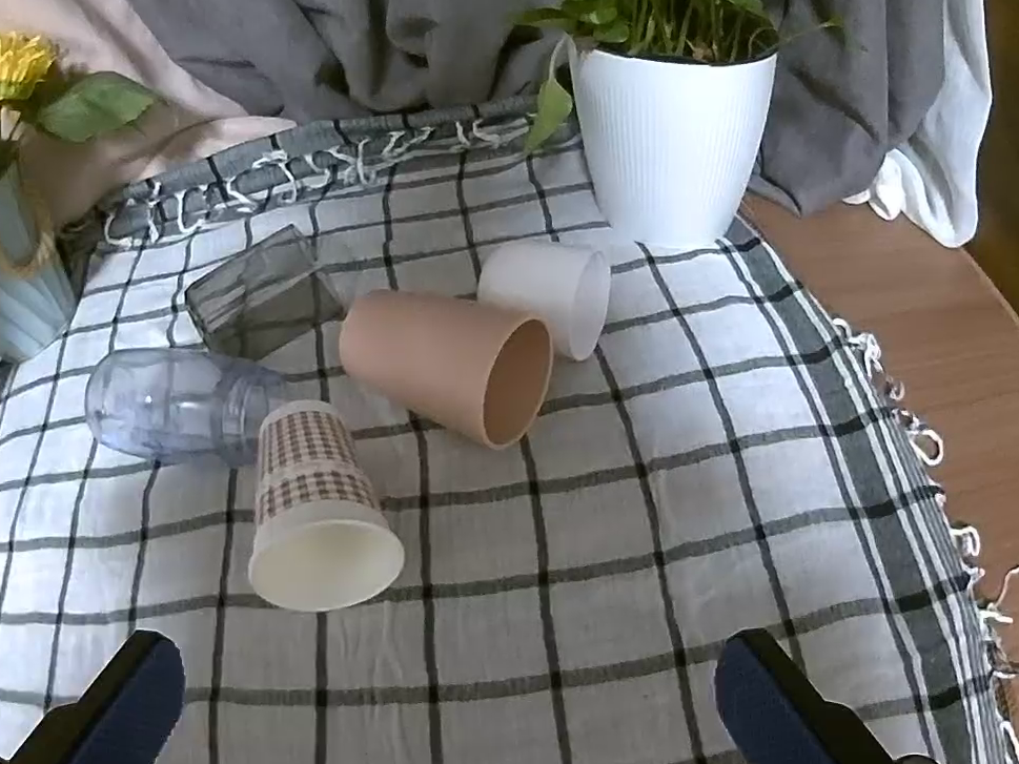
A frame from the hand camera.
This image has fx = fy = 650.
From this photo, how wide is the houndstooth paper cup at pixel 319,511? approximately 2.4 in
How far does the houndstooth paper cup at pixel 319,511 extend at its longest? approximately 4.0 in
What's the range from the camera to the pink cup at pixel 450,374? approximately 12.6 in
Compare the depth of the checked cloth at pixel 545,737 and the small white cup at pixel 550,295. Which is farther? the small white cup
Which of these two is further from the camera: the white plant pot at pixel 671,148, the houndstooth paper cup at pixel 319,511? the white plant pot
